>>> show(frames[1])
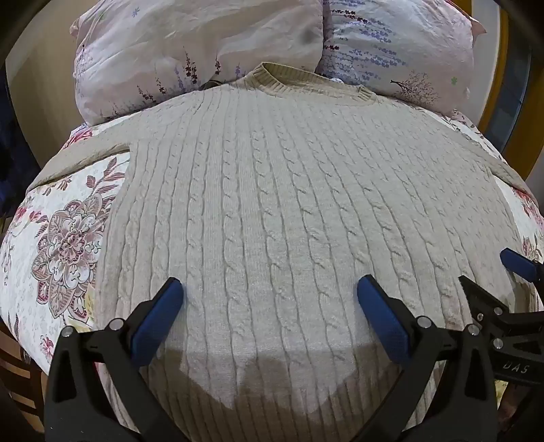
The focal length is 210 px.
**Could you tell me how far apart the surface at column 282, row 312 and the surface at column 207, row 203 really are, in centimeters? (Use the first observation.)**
Close to 8.8 cm.

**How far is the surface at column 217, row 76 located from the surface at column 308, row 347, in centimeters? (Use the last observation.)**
Roughly 40.1 cm.

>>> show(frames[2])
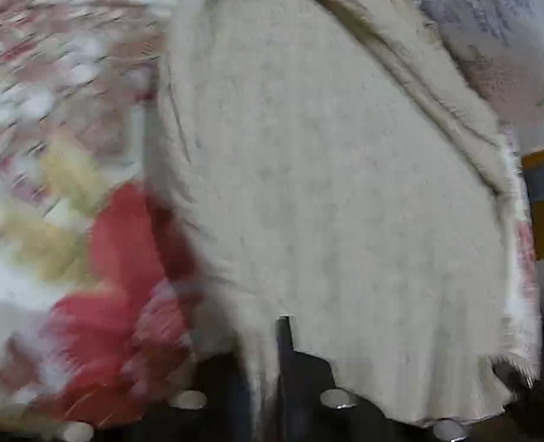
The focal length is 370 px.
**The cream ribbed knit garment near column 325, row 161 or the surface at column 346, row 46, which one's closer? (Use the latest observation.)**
The cream ribbed knit garment near column 325, row 161 is closer to the camera.

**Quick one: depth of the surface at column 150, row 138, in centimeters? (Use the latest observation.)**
Its depth is about 12.6 cm.

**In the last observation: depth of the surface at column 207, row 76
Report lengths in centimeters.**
That's 14.7 cm.

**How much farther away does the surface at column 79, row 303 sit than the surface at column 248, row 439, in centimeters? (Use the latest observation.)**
It's 2.9 cm farther away.

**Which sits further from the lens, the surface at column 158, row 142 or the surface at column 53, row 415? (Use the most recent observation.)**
Looks like the surface at column 158, row 142.

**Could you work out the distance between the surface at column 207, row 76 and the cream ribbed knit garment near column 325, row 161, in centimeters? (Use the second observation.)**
It comes to 7.5 cm.

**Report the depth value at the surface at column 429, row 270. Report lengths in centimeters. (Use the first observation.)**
About 10.7 cm from the camera.

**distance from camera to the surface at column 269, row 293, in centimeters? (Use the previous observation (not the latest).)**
Looks like 10.6 cm.

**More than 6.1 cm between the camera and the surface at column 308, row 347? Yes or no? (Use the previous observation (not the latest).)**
yes

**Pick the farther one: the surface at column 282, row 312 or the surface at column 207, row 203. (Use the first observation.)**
The surface at column 207, row 203 is further.

